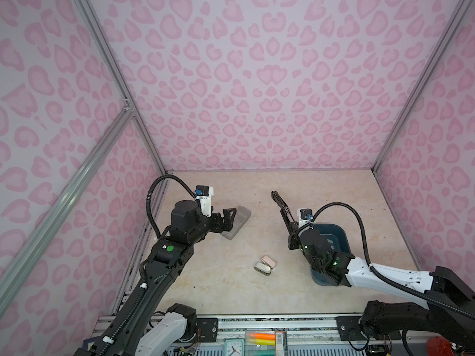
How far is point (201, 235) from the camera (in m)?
0.619
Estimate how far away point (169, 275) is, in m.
0.489
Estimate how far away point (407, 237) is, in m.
1.021
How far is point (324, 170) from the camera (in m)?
1.260
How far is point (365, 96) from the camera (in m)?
0.959
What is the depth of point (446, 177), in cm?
82.5
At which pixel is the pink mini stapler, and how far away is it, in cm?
(267, 260), 87.7 cm
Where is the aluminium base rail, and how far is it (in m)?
(334, 334), 0.740 m
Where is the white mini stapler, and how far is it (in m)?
(261, 267), 0.860 m
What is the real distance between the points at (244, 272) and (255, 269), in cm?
4.7
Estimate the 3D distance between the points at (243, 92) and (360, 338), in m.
1.009
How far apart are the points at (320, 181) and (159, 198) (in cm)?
85.0
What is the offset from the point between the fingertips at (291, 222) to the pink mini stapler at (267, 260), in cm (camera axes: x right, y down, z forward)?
-8.8, 15.8, 5.5
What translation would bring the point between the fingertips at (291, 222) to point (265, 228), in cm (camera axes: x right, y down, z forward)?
-9.0, 5.2, 18.2
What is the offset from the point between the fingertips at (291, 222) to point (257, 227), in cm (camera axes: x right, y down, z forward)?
-12.9, 5.2, 18.7
